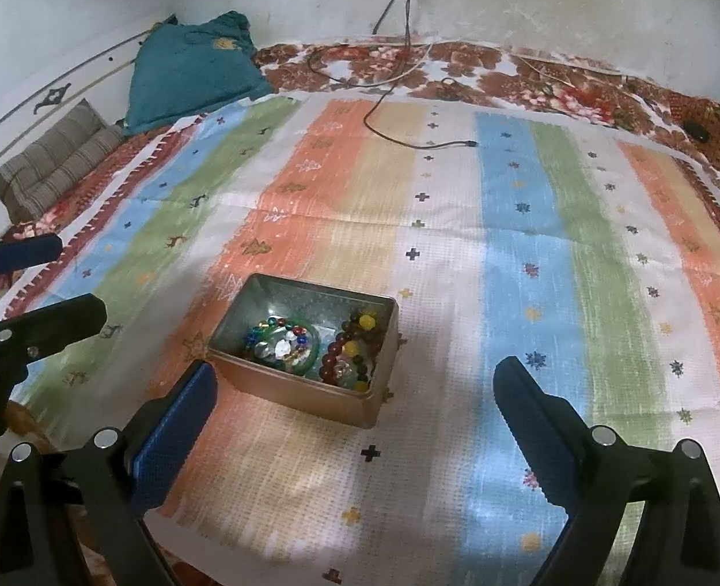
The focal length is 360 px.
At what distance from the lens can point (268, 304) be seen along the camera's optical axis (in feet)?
1.152

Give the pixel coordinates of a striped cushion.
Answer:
(56,162)

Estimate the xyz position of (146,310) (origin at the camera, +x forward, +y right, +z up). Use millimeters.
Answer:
(373, -258, -25)

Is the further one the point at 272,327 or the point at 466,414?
the point at 272,327

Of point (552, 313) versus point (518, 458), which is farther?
point (552, 313)

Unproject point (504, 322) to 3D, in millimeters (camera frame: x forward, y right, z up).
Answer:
(342, 148, -32)

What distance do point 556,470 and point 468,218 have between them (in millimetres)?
406

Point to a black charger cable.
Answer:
(432, 146)

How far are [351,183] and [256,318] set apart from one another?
0.877ft

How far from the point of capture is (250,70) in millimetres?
799

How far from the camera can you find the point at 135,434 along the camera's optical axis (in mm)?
71

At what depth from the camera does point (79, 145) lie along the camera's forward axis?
0.639 metres

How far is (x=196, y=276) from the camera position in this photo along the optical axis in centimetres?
40.2

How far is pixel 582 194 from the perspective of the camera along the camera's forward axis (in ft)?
1.535

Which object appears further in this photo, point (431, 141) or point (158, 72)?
point (158, 72)

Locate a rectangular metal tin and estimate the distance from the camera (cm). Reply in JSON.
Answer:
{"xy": [298, 393], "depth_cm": 26.7}

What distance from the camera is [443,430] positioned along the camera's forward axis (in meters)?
0.276

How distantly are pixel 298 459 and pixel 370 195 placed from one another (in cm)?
35.9

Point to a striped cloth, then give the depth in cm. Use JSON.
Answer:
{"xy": [534, 237], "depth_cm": 40.8}

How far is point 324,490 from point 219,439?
10.4 cm

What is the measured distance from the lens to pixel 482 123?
616mm
